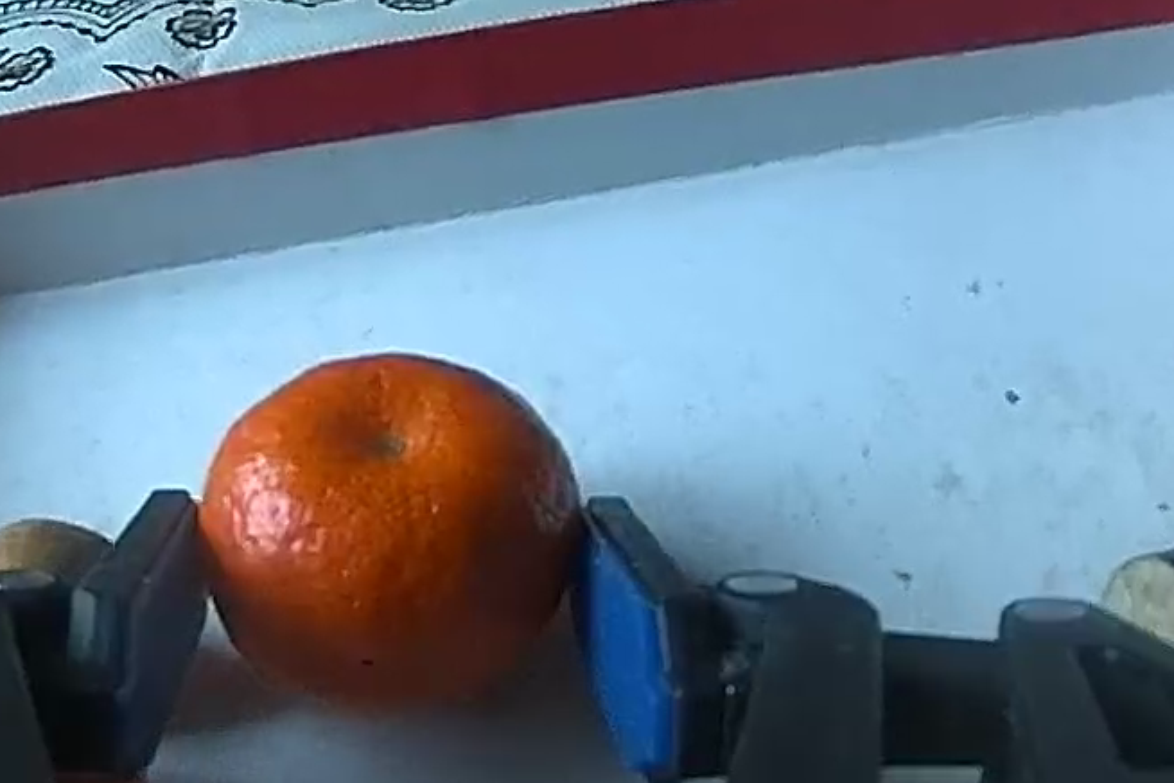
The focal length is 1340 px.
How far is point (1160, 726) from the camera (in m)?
0.076
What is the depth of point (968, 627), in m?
0.157
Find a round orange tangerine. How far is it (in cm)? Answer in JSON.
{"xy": [390, 525], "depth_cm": 13.0}
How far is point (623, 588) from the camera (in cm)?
11.7
